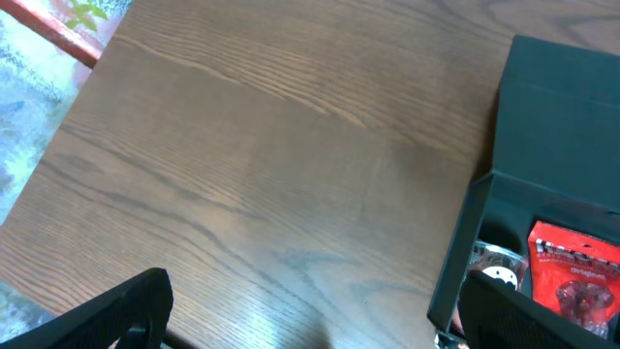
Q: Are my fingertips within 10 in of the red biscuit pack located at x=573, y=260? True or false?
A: False
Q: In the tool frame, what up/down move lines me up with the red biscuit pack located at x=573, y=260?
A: Down 6.8 in
